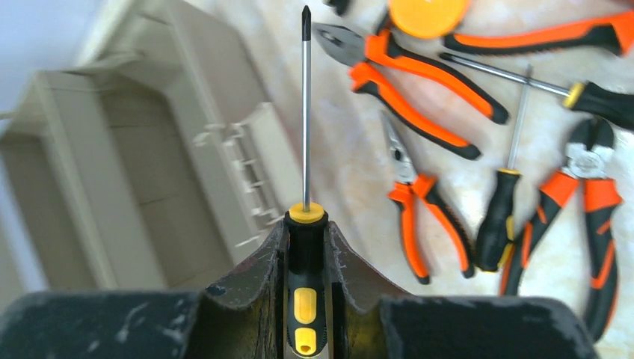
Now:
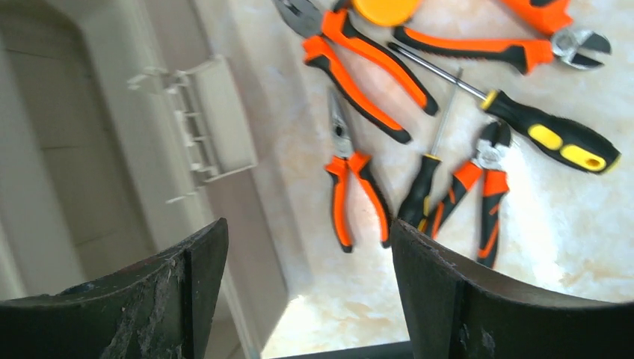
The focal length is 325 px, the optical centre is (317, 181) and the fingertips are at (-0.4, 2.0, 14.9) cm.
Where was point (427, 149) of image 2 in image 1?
[502, 163]
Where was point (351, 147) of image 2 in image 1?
[413, 170]
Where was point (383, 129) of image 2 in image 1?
[446, 147]
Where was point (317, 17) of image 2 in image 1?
[360, 44]
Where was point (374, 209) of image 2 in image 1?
[449, 235]
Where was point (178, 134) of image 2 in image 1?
[237, 183]
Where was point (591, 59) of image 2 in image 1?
out of view
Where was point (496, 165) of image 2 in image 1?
[597, 173]
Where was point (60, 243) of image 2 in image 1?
[156, 288]
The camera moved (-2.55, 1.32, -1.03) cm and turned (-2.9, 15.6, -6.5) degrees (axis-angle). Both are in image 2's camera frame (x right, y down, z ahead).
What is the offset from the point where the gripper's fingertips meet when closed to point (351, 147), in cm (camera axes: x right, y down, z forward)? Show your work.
Match in image 1: (413, 170)
Lens distortion: small
Corrected for the turn = (413, 170) rotated by (2.9, -15.6, 6.5) degrees = (324, 160)
Disparity in x = 324 − 351 = -27 px
Pixels from centre = 324 − 317 = 7 px
Depth = (focal length × move right − pixels from centre × move ahead) / disparity = (325 × (-2.55) − 7 × (-1.03)) / (-27) = (-828.75 − (-7.21)) / (-27) = -821.54 / (-27) = 30.4 cm
Right of the camera = (x − centre x) × depth / focal length = (351 − 317) × 30.4 / 325 = 3.2 cm
Down from the camera = (y − centre y) × depth / focal length = (147 − 181) × 30.4 / 325 = -3.2 cm
Offset = (right, down, depth) − fingertips = (3.2, -3.2, 30.4) − (-0.4, 2.0, 14.9) = (3.6, -5.2, 15.5) cm
Would the fingertips close on that exact spot? no
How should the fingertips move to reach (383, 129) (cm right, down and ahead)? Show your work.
Match in image 1: (446, 147)
Lens distortion: small
Corrected for the turn = (446, 147) rotated by (2.9, -15.6, 6.5) degrees = (356, 142)
Disparity in x = 356 − 383 = -27 px
Pixels from centre = 356 − 317 = 39 px
Depth = (focal length × move right − pixels from centre × move ahead) / disparity = (325 × (-2.55) − 39 × (-1.03)) / (-27) = (-828.75 − (-40.17)) / (-27) = -788.58 / (-27) = 29.2 cm
Right of the camera = (x − centre x) × depth / focal length = (383 − 317) × 29.2 / 325 = 5.9 cm
Down from the camera = (y − centre y) × depth / focal length = (129 − 181) × 29.2 / 325 = -4.7 cm
Offset = (right, down, depth) − fingertips = (5.9, -4.7, 29.2) − (-0.4, 2.0, 14.9) = (6.3, -6.7, 14.3) cm
Would the fingertips close on that exact spot? no
